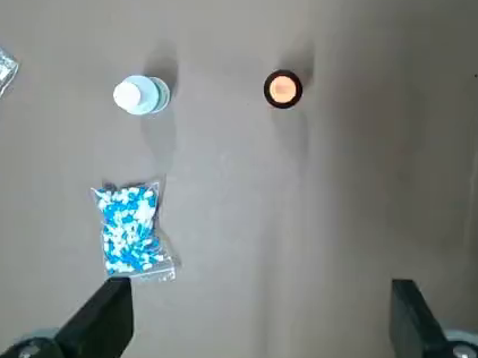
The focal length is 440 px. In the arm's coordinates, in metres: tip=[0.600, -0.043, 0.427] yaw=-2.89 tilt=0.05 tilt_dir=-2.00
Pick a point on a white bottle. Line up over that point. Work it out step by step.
White bottle: pixel (141, 94)
Going straight down, the gripper lands at: (276, 153)
Gap right in the image ≈ -0.147 m
Gap up in the image ≈ 0.076 m
Image right, in the arm's axes = (cos(yaw), sin(yaw)) = (cos(-2.89), sin(-2.89)) = (-0.969, -0.249)
Image up, in the arm's axes = (-sin(yaw), cos(yaw)) = (0.249, -0.969)
Move = gap right * image right + gap up * image up = -0.147 * (-0.969, -0.249) + 0.076 * (0.249, -0.969) = (0.161, -0.037) m
Target = tip + move = (0.600, -0.043) + (0.161, -0.037) = (0.761, -0.080) m
Length of the move = sqrt(0.161^2 + (-0.037)^2) = 0.165 m
Lined up already (within 0.02 m)? 0.165 >= 0.02, so no
